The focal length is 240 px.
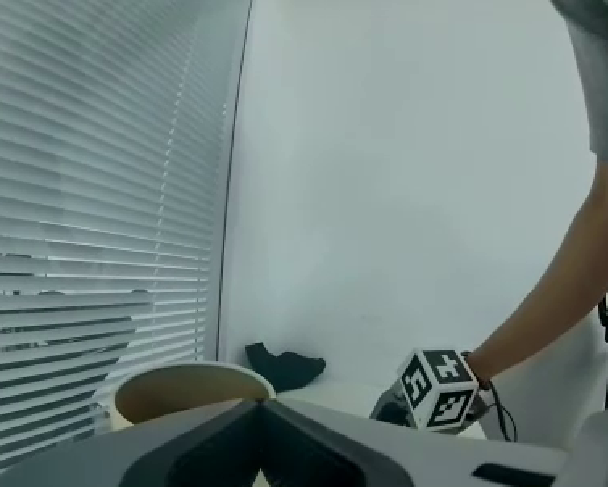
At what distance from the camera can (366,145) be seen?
0.728 meters

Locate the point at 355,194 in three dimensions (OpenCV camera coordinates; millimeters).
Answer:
(151, -145, 720)

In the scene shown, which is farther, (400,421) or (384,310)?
(384,310)

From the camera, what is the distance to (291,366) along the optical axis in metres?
0.648

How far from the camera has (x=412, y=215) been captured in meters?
0.689

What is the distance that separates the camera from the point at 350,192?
28.48 inches

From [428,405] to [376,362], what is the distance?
0.460 metres

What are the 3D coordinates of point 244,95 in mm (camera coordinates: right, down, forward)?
(-196, -534, 805)

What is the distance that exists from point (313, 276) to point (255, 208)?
11.06 inches

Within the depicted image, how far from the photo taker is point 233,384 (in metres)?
0.294

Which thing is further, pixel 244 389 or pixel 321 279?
pixel 321 279

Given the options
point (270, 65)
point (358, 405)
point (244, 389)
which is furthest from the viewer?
point (270, 65)

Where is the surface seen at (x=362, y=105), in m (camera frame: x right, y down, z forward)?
(0.190, -0.438, 0.741)

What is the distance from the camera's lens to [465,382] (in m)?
0.238

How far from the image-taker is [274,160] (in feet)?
2.523

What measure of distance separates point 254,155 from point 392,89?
0.496 m

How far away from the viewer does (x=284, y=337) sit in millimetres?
715

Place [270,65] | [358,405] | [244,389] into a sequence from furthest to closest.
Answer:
[270,65]
[358,405]
[244,389]

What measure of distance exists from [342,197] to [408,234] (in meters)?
0.216

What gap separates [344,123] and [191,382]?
2.588 feet

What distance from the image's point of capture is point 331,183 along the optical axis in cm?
73.6

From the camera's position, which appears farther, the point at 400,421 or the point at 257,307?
the point at 257,307

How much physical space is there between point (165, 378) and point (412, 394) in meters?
0.324
